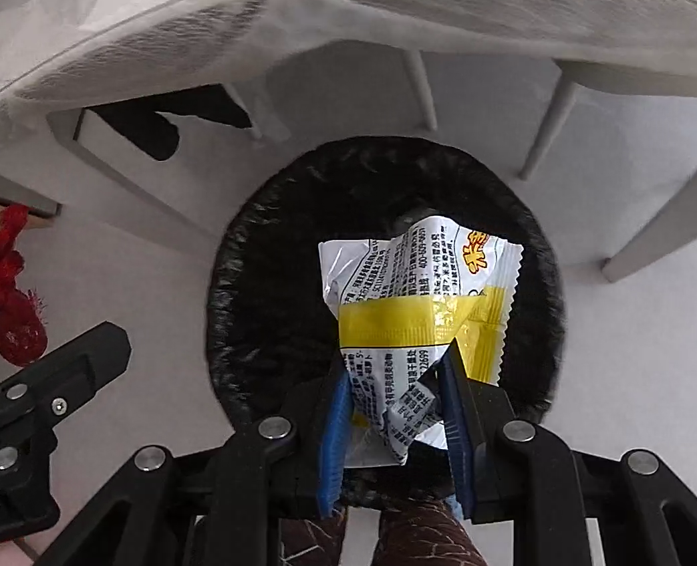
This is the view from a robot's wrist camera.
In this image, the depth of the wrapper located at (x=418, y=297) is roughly 10 cm.
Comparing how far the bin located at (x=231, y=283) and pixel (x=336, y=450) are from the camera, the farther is the bin located at (x=231, y=283).
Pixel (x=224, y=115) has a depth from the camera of 68 cm.
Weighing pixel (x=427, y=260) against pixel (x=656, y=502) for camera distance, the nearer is pixel (x=656, y=502).
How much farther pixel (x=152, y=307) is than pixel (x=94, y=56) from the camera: 87 cm.
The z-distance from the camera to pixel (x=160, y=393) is 94 cm.
